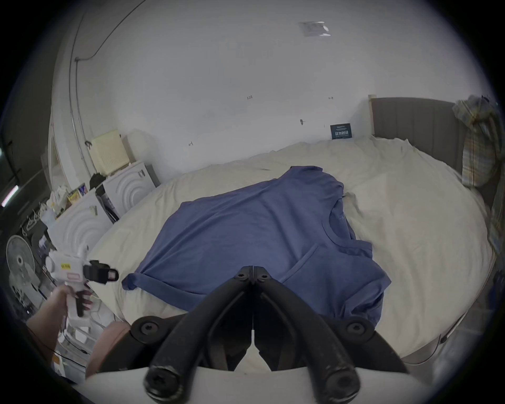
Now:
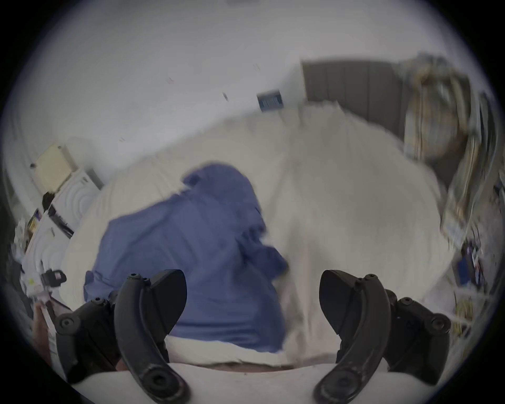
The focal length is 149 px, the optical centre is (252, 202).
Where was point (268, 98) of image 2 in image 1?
[340, 130]
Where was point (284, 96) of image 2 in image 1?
[353, 129]
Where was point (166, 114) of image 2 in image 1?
[241, 128]
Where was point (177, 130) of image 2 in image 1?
[249, 146]
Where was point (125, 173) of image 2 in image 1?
[189, 175]
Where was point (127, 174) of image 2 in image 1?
[193, 177]
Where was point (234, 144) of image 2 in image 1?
[323, 165]
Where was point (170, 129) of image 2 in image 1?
[243, 144]
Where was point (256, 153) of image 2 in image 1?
[351, 176]
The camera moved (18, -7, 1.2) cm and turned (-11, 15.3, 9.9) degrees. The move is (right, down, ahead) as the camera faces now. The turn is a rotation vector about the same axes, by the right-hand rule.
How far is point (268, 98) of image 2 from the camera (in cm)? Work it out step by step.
Match in image 1: (340, 130)
Lens distortion: too large to triangulate
Depth ≈ 93.6 cm
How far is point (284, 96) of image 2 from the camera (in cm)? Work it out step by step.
Match in image 1: (353, 129)
Lens distortion: too large to triangulate
Depth ≈ 93.4 cm
